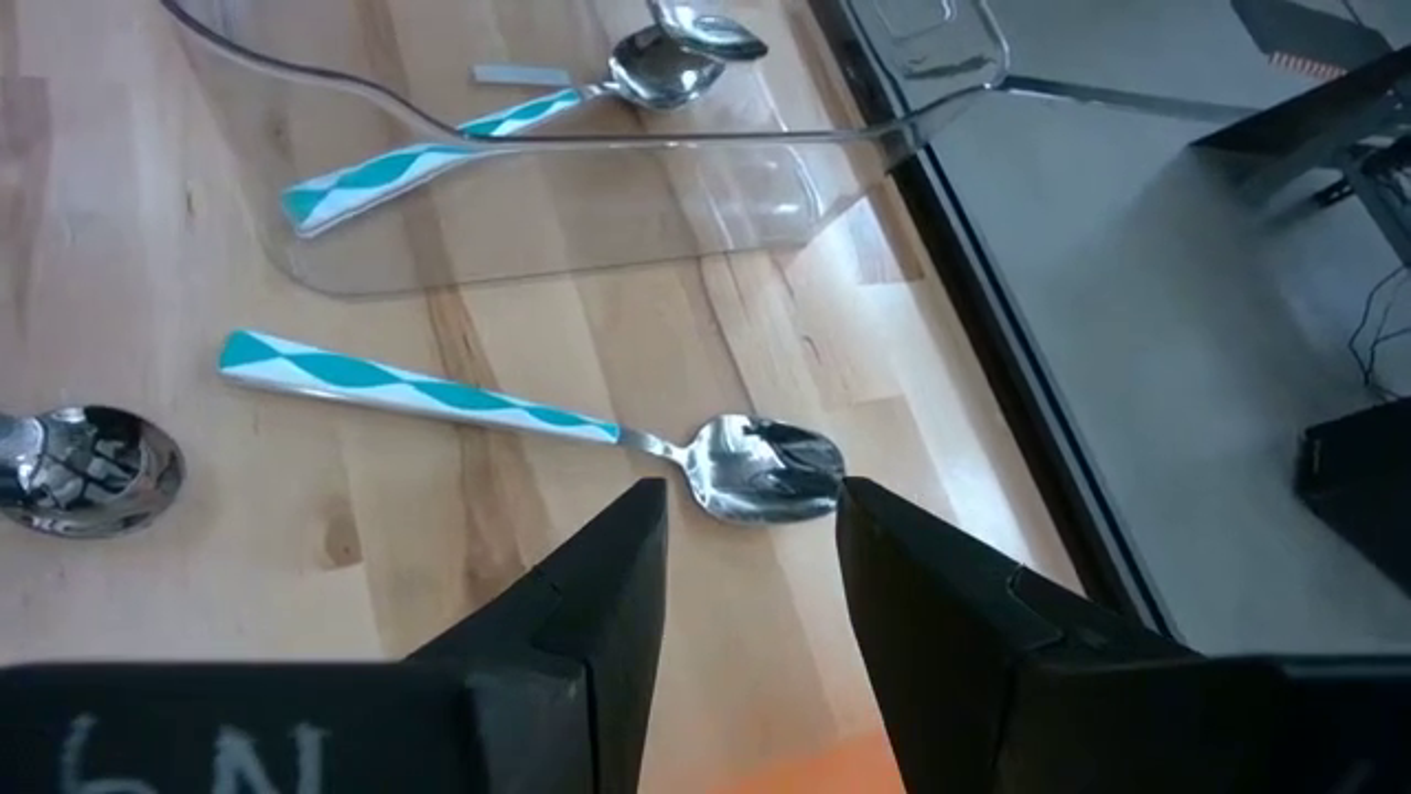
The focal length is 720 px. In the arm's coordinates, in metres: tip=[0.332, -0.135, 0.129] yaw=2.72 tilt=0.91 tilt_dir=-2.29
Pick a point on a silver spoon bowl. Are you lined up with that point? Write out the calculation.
Silver spoon bowl: pixel (91, 462)
Spot straight below the gripper: (580, 649)
Offset right in the image ≈ -0.128 m
Offset up in the image ≈ 0.030 m
Image right, in the arm's axes = (cos(yaw), sin(yaw)) = (cos(2.72), sin(2.72)) = (-0.912, 0.409)
Image up, in the arm's axes = (-sin(yaw), cos(yaw)) = (-0.409, -0.912)
Move = offset right × image right + offset up × image up = -0.128 × (-0.912, 0.409) + 0.030 × (-0.409, -0.912) = (0.104, -0.080) m
Goal = tip + move = (0.332, -0.135) + (0.104, -0.080) = (0.436, -0.215) m
Distance to move = √(0.104² + (-0.080)²) = 0.131 m
Lined up (within 0.02 m)? 0.131 ≥ 0.02, so no
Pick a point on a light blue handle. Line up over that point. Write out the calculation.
Light blue handle: pixel (267, 362)
Spot straight below the gripper: (580, 649)
Offset right in the image ≈ -0.102 m
Offset up in the image ≈ 0.071 m
Image right, in the arm's axes = (cos(yaw), sin(yaw)) = (cos(2.72), sin(2.72)) = (-0.912, 0.409)
Image up, in the arm's axes = (-sin(yaw), cos(yaw)) = (-0.409, -0.912)
Move = offset right × image right + offset up × image up = -0.102 × (-0.912, 0.409) + 0.071 × (-0.409, -0.912) = (0.064, -0.106) m
Goal = tip + move = (0.332, -0.135) + (0.064, -0.106) = (0.396, -0.241) m
Distance to move = √(0.064² + (-0.106)²) = 0.124 m
Lined up before moving (within 0.02 m)? 0.124 ≥ 0.02, so no
